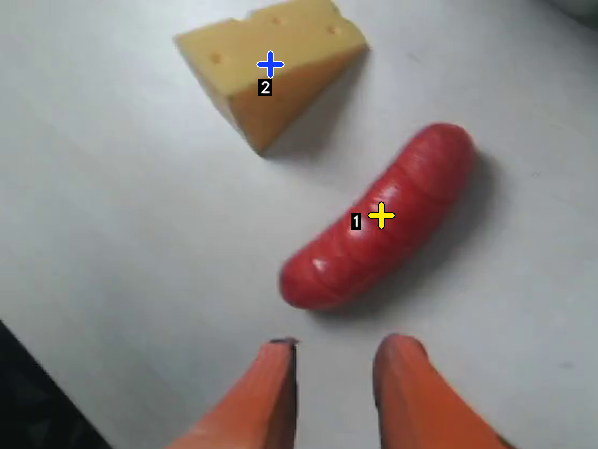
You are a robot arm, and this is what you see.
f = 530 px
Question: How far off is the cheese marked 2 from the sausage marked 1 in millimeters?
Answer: 71

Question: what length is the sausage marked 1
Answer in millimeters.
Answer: 91

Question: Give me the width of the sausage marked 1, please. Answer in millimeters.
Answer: 28

